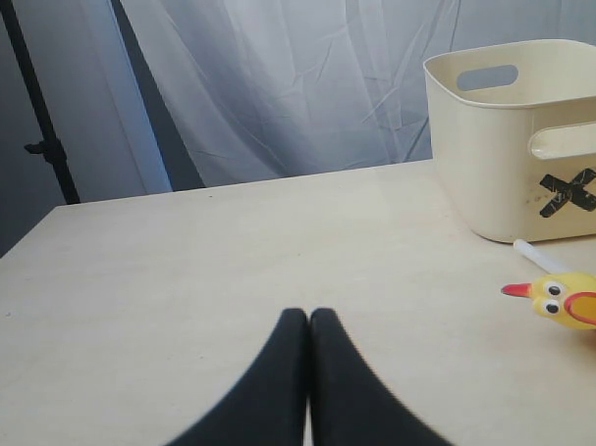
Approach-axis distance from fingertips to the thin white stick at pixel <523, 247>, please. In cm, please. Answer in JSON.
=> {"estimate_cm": 31.5}
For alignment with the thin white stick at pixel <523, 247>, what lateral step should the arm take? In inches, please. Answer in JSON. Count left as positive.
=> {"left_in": -8.0}
